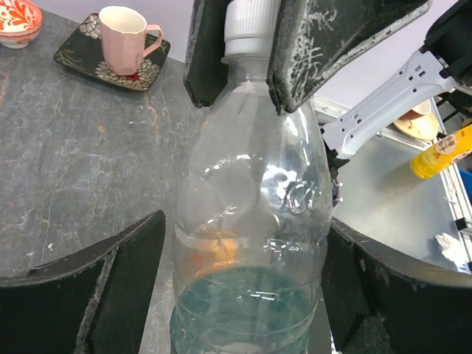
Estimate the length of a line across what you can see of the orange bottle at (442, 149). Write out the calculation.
Actual size ≈ 6.4 cm
Endpoints: (438, 142), (451, 164)
Size in pixels = √((451 − 438)² + (164 − 142)²) = 26 px
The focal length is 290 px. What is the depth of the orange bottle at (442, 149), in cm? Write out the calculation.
Distance = focal length × actual size ÷ size in pixels = 290 × 6.4 ÷ 26 = 71.4 cm
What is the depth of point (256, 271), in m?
0.09
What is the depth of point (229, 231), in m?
0.09
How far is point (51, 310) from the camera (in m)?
0.06
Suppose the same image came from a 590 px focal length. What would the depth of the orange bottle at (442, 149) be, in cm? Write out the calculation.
Distance = focal length × actual size ÷ size in pixels = 590 × 6.4 ÷ 26 = 145.2 cm
